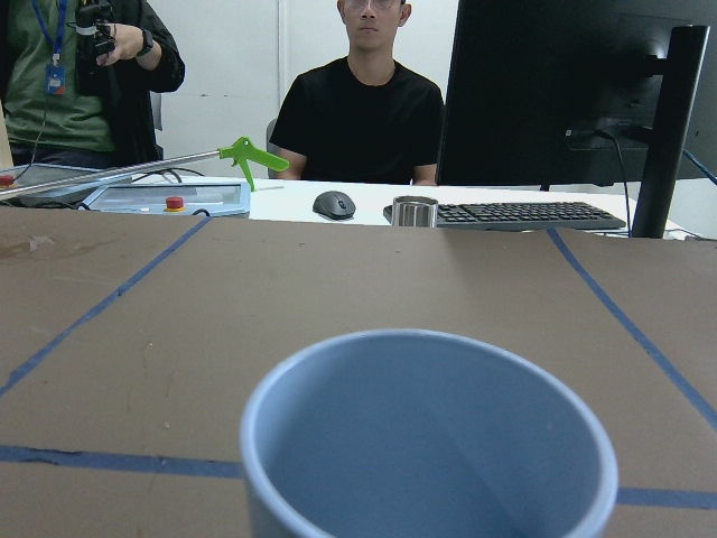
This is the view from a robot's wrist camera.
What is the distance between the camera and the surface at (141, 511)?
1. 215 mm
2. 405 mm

1

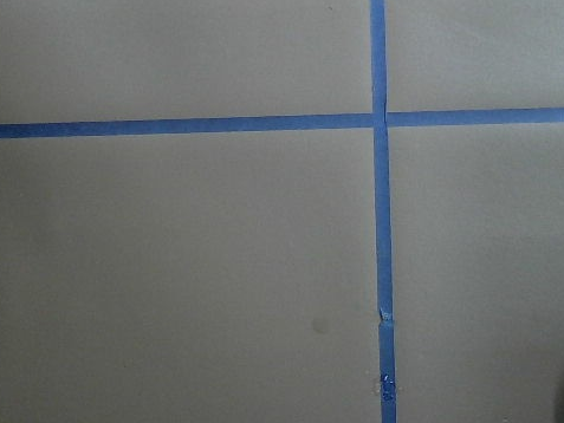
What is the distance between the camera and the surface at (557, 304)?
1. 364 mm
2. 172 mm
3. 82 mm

1

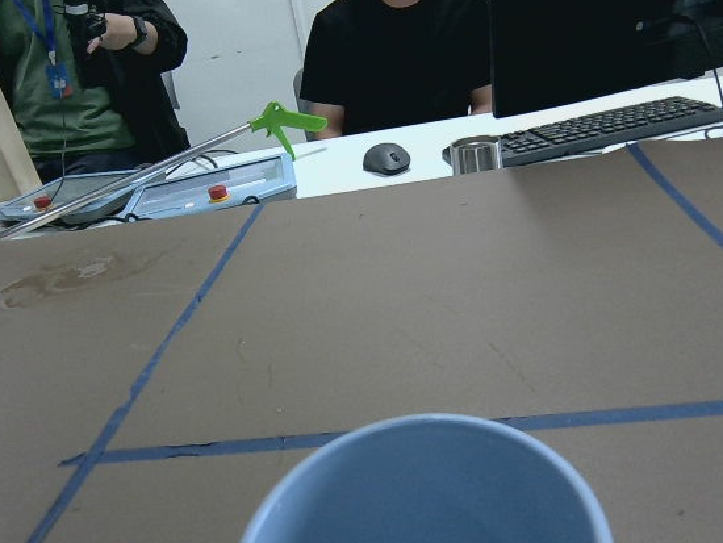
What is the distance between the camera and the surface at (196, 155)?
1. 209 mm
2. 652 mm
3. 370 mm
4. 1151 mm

4

